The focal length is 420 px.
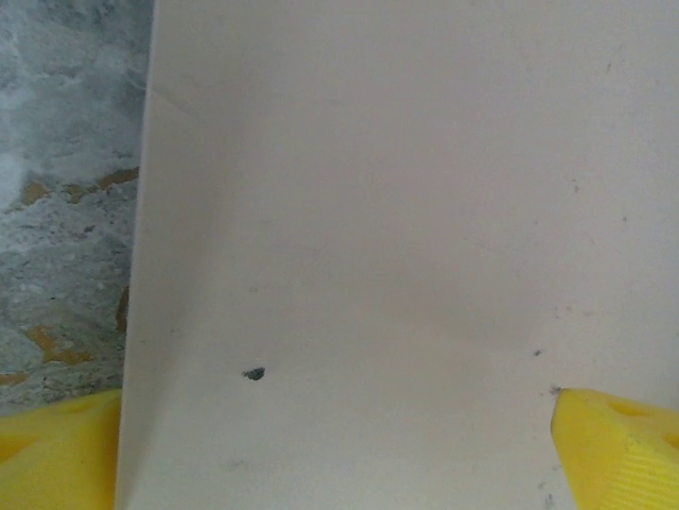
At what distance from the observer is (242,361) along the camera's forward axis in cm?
10.2

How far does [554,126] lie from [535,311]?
0.058 metres

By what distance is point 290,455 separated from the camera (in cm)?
11.2

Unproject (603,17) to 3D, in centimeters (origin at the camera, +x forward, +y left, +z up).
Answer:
(12.4, -7.8, 7.2)

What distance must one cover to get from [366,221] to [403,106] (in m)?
0.031

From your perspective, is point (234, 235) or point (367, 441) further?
point (367, 441)

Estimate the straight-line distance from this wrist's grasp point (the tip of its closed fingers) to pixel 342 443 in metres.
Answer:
0.031

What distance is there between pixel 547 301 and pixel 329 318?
0.075 metres

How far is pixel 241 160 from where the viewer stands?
93 mm

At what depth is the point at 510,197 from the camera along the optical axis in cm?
12.2

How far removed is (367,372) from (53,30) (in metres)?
0.102

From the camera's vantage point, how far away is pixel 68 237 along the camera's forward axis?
78mm

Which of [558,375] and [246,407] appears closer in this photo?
[246,407]

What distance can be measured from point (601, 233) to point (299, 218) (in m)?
0.103

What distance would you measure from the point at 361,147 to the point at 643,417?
0.265 feet

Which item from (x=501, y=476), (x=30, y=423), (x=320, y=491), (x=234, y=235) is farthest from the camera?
(x=501, y=476)

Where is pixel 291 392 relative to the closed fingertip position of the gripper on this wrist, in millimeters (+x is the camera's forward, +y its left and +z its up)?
(16, 15, -1)

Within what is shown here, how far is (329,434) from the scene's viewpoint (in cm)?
11.6

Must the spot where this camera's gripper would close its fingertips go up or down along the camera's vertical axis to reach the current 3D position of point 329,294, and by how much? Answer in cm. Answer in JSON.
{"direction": "up", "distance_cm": 2.5}

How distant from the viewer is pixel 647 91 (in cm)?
13.6

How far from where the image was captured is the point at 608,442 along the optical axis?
0.244 feet

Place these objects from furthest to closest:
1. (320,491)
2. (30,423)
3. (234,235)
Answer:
1. (320,491)
2. (234,235)
3. (30,423)

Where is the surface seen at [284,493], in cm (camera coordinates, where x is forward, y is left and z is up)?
(11.2, 1.6, -6.5)

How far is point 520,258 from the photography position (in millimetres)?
129

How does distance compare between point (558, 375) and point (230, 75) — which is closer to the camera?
point (230, 75)

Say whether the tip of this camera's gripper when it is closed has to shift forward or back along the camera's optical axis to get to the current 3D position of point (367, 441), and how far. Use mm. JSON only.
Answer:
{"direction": "forward", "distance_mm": 28}

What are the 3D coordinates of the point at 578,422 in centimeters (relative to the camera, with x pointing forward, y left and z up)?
(8.3, -4.7, -3.4)
